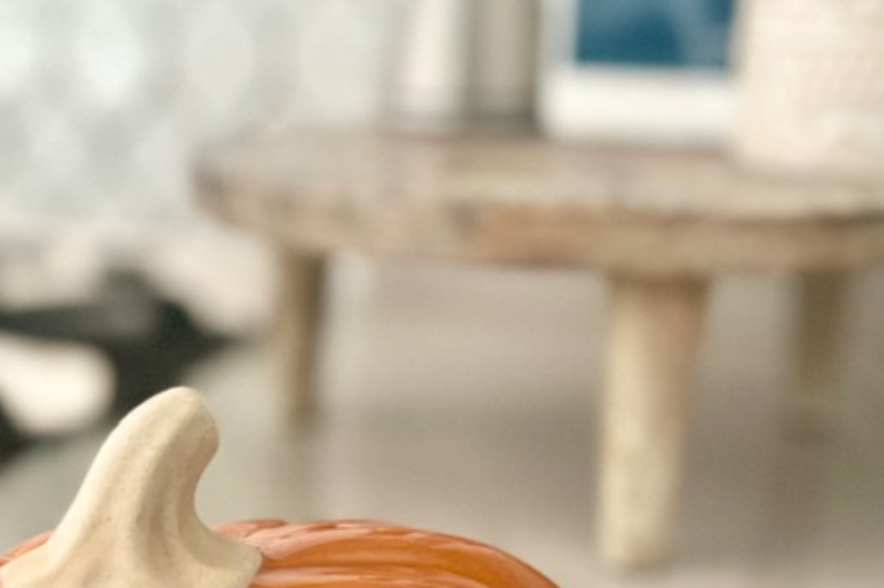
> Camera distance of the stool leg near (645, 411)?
28.2 in
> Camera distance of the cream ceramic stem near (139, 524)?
18.7 in
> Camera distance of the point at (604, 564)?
29.4 in
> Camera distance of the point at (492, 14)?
35.1 in
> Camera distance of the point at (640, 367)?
28.0 in
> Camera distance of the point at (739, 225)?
26.5 in
